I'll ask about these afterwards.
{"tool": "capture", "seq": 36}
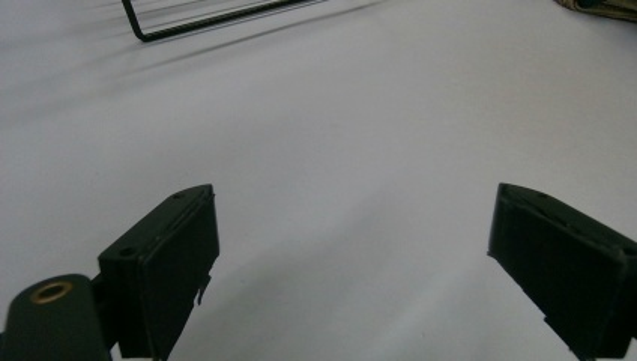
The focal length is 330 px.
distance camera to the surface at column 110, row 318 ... 6.1 cm
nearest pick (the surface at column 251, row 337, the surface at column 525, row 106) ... the surface at column 251, row 337
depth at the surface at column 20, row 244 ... 12.5 cm
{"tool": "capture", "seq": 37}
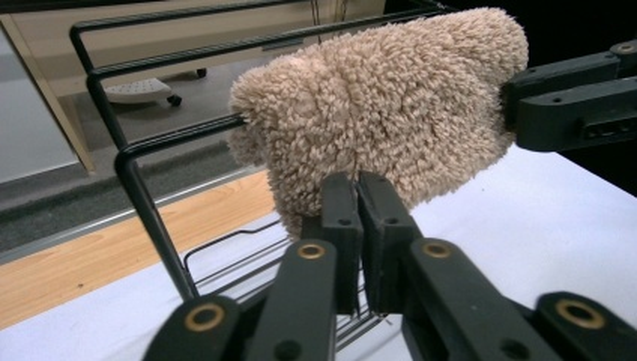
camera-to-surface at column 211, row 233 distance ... 40.6 cm
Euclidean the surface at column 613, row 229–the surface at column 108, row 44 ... 138.6 cm
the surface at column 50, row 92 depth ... 106.0 cm
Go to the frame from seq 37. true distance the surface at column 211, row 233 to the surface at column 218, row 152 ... 110.1 cm
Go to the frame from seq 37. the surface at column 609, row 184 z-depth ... 51.0 cm
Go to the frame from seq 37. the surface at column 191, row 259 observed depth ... 36.1 cm
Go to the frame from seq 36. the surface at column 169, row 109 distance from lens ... 17.5 cm
